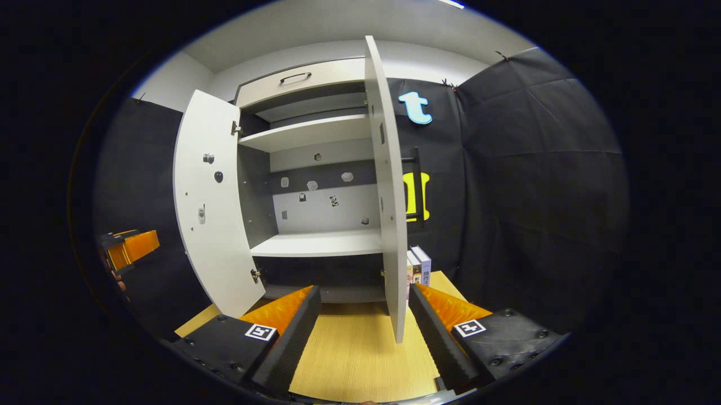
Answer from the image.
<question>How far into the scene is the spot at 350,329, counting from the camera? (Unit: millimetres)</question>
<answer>501 mm</answer>
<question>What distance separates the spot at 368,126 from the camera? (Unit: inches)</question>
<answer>22.0 in</answer>
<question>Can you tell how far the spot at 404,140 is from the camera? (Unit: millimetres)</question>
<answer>788 mm</answer>
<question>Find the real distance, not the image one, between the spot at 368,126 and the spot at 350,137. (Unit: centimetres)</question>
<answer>13.5 cm</answer>
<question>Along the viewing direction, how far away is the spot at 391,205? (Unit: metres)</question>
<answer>0.274 m</answer>
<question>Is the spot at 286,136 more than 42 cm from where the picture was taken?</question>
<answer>yes</answer>
